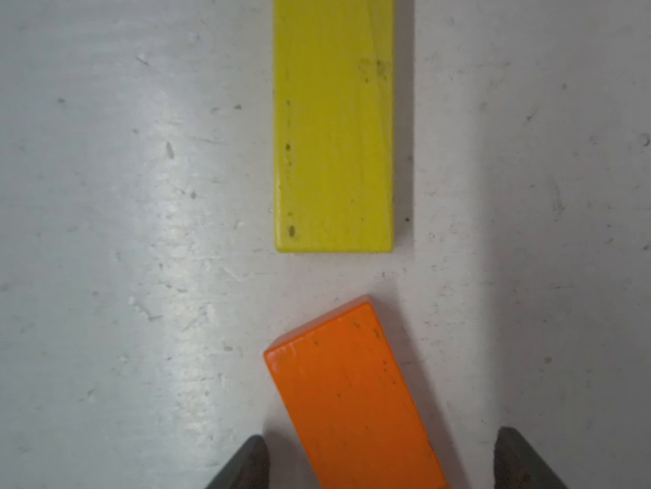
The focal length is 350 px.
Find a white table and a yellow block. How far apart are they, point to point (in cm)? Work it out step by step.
White table: at (54, 148), depth ≈ 9.1 cm
Yellow block: at (333, 94), depth ≈ 8.4 cm
Offset across the image ≈ 7.4 cm
Depth offset = 9.1 − 8.4 = 0.7 cm
Straight-line distance = √(offset across the image² + depth offset²) = √(7.4² + 0.7²) = 7.4 cm
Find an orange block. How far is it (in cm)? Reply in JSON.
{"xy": [354, 417], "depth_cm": 8.5}
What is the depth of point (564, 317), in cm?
10.0
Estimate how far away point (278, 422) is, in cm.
9.5
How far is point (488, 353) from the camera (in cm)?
9.9
